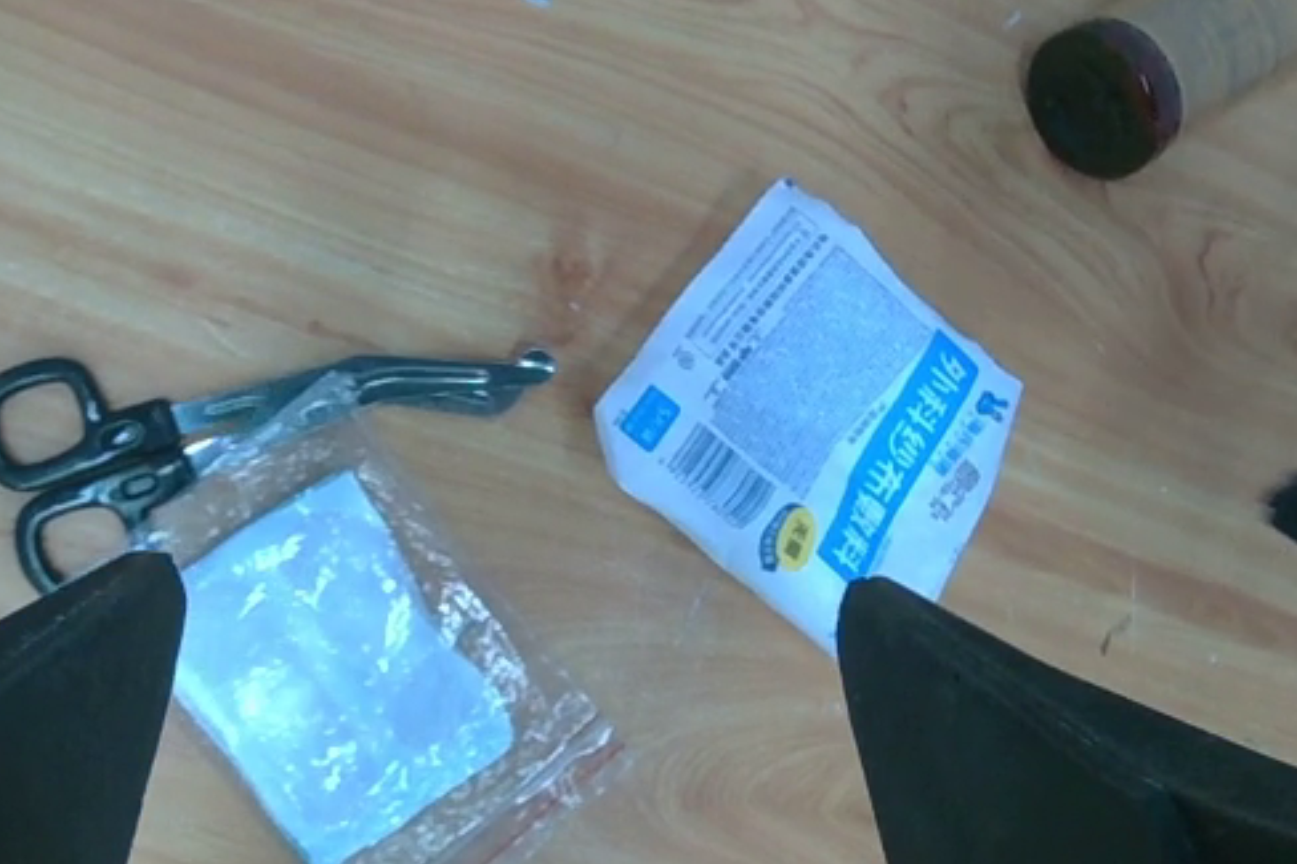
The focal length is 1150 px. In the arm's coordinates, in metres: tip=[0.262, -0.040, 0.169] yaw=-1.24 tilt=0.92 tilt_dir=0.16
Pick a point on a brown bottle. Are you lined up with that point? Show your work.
Brown bottle: pixel (1221, 25)
Going straight down, the gripper lands at: (388, 541)
Offset right in the image ≈ 0.215 m
Offset up in the image ≈ 0.140 m
Image right, in the arm's axes = (cos(yaw), sin(yaw)) = (cos(-1.24), sin(-1.24)) = (0.325, -0.946)
Image up, in the arm's axes = (-sin(yaw), cos(yaw)) = (0.946, 0.325)
Move = offset right * image right + offset up * image up = 0.215 * (0.325, -0.946) + 0.140 * (0.946, 0.325) = (0.202, -0.158) m
Target = tip + move = (0.262, -0.040) + (0.202, -0.158) = (0.464, -0.198) m
Length of the move = sqrt(0.202^2 + (-0.158)^2) = 0.256 m
Lined up (within 0.02 m)? 0.256 >= 0.02, so no
